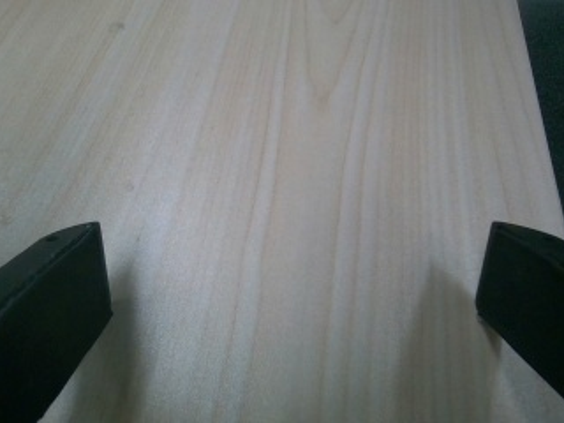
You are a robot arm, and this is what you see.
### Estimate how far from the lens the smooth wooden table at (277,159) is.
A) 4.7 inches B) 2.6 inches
A)

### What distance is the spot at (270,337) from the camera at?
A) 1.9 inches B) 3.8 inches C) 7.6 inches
B)

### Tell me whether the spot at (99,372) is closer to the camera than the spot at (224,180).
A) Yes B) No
A)

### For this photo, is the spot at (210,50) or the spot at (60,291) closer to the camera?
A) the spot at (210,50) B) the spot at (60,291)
B)

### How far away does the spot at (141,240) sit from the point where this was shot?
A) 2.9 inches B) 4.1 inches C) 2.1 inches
B)

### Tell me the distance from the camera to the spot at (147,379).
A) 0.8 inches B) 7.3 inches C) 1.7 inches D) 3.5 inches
D)

